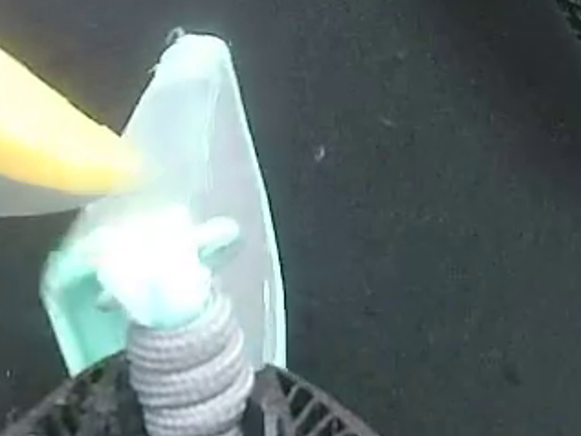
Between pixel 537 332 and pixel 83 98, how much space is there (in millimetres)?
249

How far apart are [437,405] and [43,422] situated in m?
0.301

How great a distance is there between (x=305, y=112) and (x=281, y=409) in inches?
11.94

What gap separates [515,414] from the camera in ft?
1.323

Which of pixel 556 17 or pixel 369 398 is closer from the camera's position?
pixel 369 398

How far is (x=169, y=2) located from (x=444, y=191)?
165mm

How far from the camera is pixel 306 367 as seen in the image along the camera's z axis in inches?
14.54

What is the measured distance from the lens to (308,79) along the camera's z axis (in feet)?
1.379

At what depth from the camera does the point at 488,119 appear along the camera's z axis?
1.500 feet

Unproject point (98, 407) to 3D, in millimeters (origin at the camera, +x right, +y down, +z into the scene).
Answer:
(-28, 27, 116)

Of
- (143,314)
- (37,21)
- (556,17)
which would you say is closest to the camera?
(143,314)

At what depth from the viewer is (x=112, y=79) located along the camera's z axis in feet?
1.238

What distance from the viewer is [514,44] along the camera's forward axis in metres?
0.482

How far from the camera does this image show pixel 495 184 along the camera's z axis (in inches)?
17.53

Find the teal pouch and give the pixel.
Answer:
(219,180)

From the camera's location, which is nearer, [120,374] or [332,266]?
[120,374]

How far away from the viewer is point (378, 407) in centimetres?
37.7

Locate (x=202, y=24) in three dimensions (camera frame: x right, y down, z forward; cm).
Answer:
(-4.3, -9.3, 40.6)
